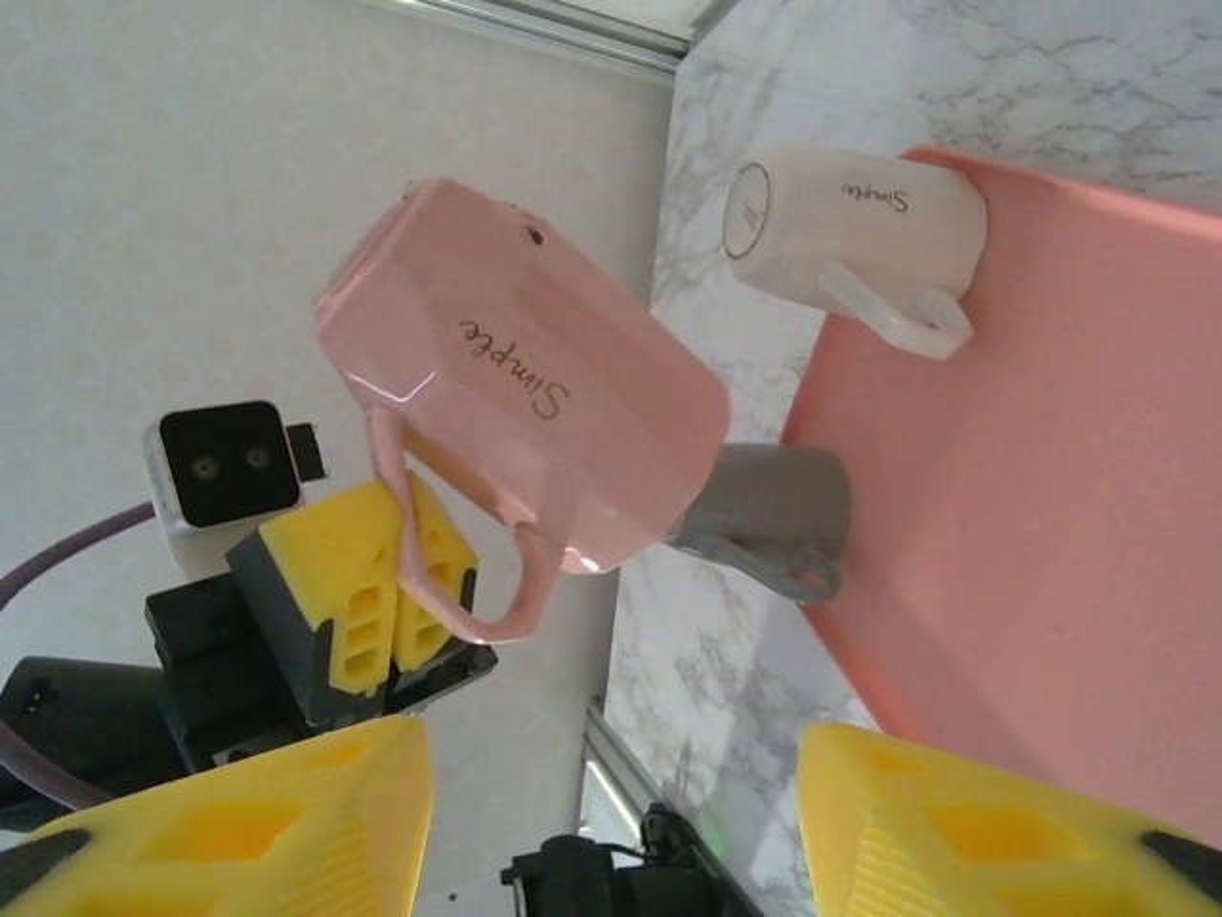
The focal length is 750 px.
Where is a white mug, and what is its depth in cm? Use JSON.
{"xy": [850, 234], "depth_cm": 34.5}
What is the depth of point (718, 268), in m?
0.65
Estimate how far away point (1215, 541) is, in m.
0.26
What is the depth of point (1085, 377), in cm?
30.9
